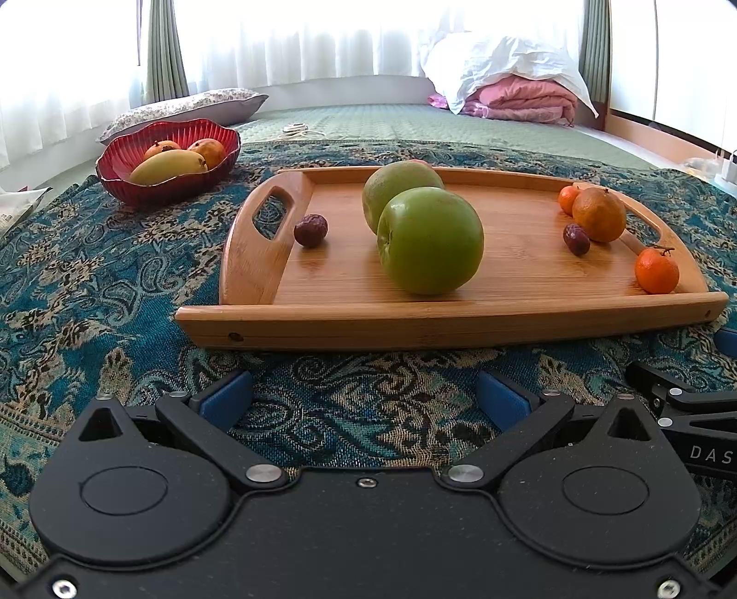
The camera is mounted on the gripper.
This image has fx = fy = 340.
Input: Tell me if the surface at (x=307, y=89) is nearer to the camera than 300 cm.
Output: yep
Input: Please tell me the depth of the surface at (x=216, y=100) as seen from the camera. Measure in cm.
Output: 107.8 cm
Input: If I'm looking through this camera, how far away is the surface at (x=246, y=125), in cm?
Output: 101.8 cm
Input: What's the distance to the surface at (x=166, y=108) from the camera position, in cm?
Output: 101.2 cm
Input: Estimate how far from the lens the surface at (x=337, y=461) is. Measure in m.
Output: 0.117 m
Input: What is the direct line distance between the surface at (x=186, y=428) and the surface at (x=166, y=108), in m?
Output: 1.384 m
